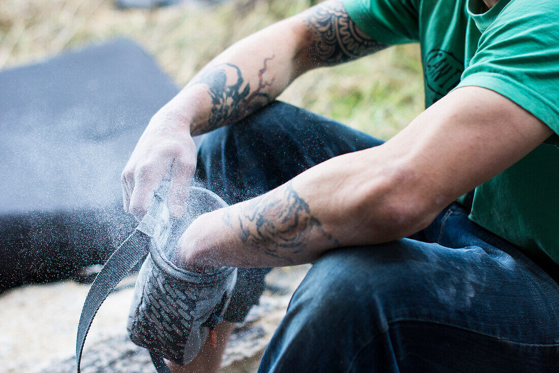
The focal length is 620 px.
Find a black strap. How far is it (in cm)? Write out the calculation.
Position in the image: (109, 283)
Opposite edges: (78, 372), (140, 231)
Size in the image = √((140 − 78)² + (372 − 231)²) = 154 px
Actual size ≈ 18.0 cm
Depth = focal length × actual size / size in the image = 620 × 18.0 / 154 = 72.5 cm
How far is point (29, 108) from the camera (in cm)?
100.6
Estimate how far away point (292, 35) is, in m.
0.96
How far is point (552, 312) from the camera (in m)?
0.68
